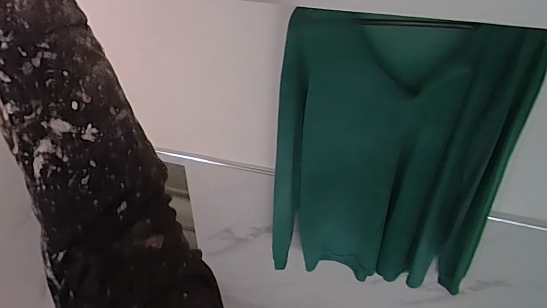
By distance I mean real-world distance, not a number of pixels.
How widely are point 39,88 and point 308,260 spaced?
3.081 ft

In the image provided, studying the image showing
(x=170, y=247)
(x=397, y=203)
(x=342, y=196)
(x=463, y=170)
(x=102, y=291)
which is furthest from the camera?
(x=342, y=196)

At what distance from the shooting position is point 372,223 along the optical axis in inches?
37.59

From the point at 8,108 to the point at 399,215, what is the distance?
31.88 inches

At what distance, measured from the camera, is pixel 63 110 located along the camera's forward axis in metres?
0.246

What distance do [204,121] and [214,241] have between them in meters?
0.478

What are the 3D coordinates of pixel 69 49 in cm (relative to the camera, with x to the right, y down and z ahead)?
(-12.7, -6.5, 24.4)

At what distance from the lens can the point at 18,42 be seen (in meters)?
0.231

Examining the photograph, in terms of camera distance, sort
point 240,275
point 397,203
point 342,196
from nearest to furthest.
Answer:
point 397,203 < point 342,196 < point 240,275

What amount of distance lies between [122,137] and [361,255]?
878 mm

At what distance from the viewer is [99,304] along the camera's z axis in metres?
0.228

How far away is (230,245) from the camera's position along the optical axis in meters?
1.239

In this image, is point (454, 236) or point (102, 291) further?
point (454, 236)

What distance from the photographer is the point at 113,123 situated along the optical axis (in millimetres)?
259

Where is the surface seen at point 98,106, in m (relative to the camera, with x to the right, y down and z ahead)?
(-0.113, -0.031, 0.254)

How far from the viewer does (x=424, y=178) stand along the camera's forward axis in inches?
33.31

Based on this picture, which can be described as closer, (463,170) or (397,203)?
(463,170)

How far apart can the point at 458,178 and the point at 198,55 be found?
0.603 m

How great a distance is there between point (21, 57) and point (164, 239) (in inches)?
5.52

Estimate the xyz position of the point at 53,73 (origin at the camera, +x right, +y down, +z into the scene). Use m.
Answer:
(-0.135, -0.049, 0.240)

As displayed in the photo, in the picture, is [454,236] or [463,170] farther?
[454,236]

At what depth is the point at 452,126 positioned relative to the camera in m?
0.767

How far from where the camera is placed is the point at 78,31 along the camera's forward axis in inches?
10.01
